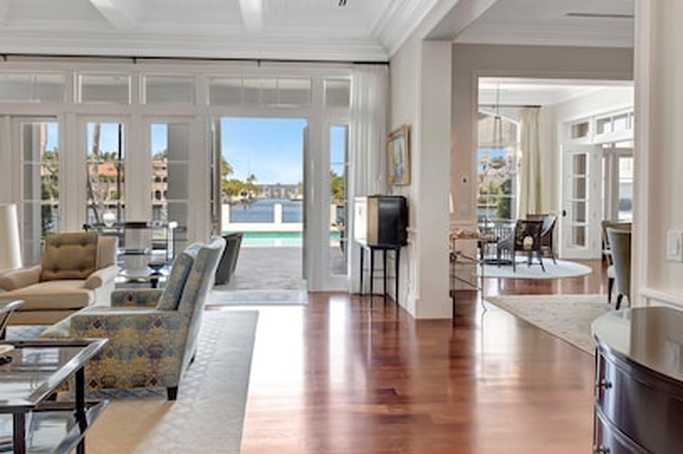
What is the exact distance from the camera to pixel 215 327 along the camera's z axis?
5115 mm

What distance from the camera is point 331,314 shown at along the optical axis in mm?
5776

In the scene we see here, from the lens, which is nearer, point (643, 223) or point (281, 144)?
point (643, 223)

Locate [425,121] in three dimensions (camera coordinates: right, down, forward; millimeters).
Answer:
(844, -1077, 5423)

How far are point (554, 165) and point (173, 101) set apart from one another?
8181 mm

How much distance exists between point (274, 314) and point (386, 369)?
1964mm

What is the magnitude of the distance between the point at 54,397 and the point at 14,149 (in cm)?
491

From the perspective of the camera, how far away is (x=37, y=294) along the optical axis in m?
4.53

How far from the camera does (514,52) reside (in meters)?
6.39

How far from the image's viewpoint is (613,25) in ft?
20.5

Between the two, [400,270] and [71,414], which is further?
[400,270]

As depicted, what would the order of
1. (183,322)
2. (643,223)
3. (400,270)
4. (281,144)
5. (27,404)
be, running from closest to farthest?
(27,404) < (643,223) < (183,322) < (400,270) < (281,144)

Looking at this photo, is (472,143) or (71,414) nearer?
(71,414)

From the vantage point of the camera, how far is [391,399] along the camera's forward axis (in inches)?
137

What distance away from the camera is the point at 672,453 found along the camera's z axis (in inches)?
47.1

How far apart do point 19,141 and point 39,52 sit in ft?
3.76

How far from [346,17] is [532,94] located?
5911 mm

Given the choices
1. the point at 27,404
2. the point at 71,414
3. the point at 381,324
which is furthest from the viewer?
the point at 381,324

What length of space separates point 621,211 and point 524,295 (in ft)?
18.1

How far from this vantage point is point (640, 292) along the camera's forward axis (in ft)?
6.95

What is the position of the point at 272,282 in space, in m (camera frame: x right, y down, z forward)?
(-0.98, 0.78, 7.61)

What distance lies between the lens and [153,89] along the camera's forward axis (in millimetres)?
6777

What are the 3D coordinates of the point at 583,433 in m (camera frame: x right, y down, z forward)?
(1.33, 1.14, 3.08)
